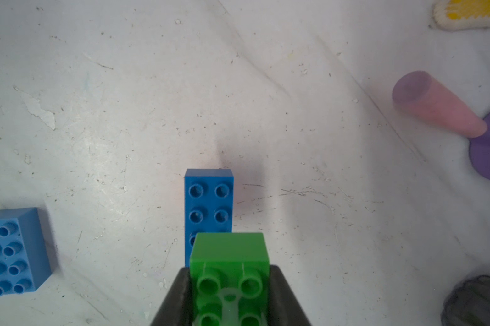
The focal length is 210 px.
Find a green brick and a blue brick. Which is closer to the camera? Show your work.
Green brick: pixel (230, 256), depth ≈ 8.6 cm
Blue brick: pixel (8, 231), depth ≈ 16.6 cm
Comparison: 8.6 < 16.6
Closer to the camera: green brick
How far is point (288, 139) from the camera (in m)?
0.193
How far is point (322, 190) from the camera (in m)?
0.206
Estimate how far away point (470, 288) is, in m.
0.236
